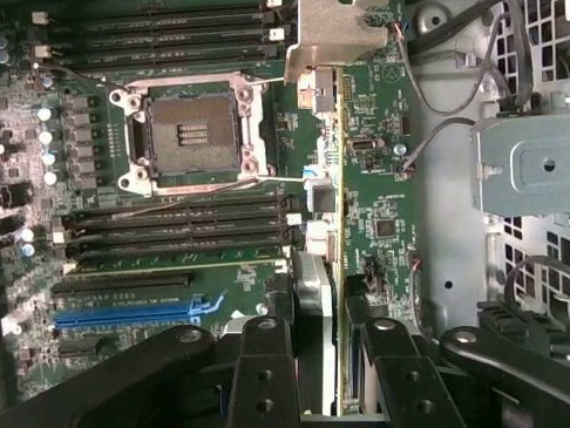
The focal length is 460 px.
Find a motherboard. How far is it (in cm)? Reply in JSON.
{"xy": [381, 204], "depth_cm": 30.8}
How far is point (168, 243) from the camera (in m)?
0.303
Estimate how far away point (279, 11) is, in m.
0.280
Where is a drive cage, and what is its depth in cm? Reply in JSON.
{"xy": [552, 163], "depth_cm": 22.9}
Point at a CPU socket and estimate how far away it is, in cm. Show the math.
Pixel: (189, 131)
Opposite edges: (125, 139), (259, 129)
Apparent span = sqrt((259 - 125)^2 + (139 - 129)^2) = 134 px
Real span: about 8.6 cm
Depth = focal length * real span / apparent span = 460 * 8.6 / 134 = 29.5 cm
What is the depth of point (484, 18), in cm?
31.8
